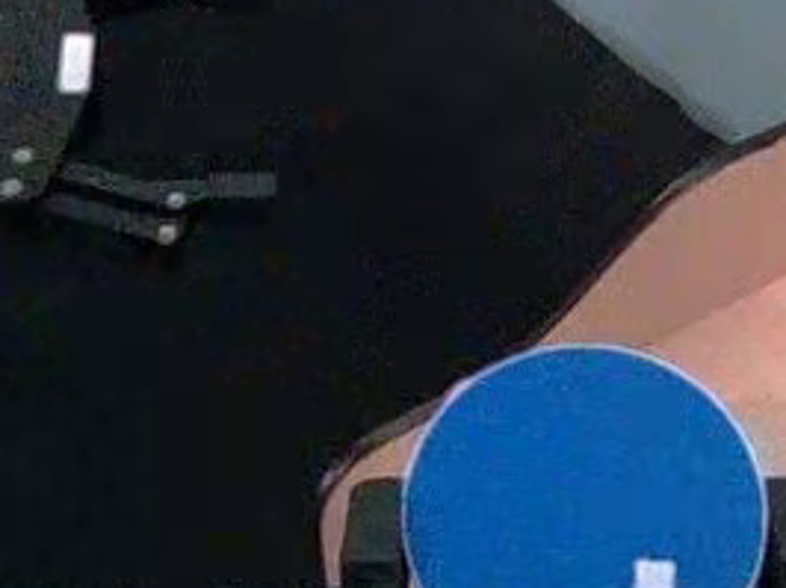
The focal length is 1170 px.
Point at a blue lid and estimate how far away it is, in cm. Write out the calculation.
Pixel: (586, 494)
Edge pixels: (406, 518), (763, 518)
Span in pixels = 763 - 406 = 357 px
Actual span ≈ 4.5 cm
Depth = focal length * actual span / span in pixels = 1170 * 4.5 / 357 = 14.7 cm
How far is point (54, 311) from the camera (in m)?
0.435
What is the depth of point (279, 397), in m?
0.408
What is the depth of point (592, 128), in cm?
54.3
